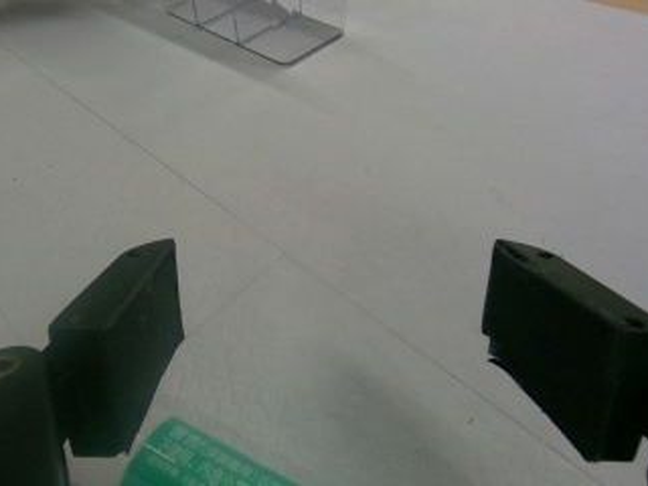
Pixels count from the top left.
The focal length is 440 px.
> Which of the point at (x=563, y=229) and the tube at (x=203, y=460) is at the front, depth-wise?
tube at (x=203, y=460)
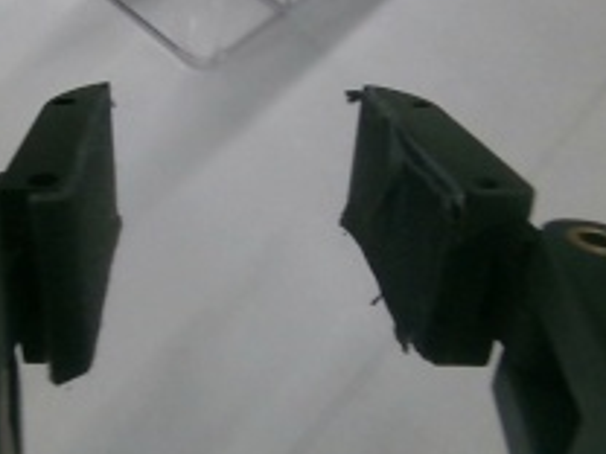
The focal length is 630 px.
> Which of the point at (x=170, y=24) and the point at (x=10, y=210) is at the front, depth-wise?
point at (x=10, y=210)
